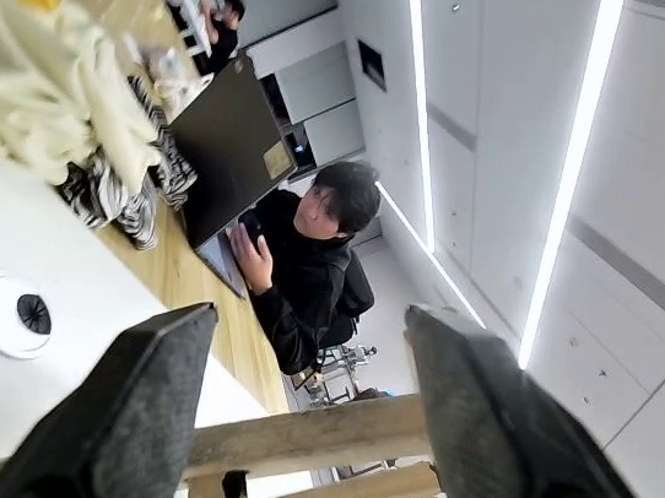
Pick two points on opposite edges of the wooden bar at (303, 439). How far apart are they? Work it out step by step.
Real size ≈ 1.9 cm
Edges: (300, 412), (308, 469)
Apparent size = √((308 - 300)² + (469 - 412)²) = 58 px
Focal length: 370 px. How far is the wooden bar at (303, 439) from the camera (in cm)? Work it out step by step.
Depth = focal length · real size / apparent size = 370 · 1.9 / 58 = 12.1 cm
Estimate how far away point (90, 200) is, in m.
0.375
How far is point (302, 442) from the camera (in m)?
0.125
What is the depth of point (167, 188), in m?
0.598
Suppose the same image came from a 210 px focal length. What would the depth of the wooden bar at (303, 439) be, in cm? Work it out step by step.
Depth = focal length · real size / apparent size = 210 · 1.9 / 58 = 6.9 cm
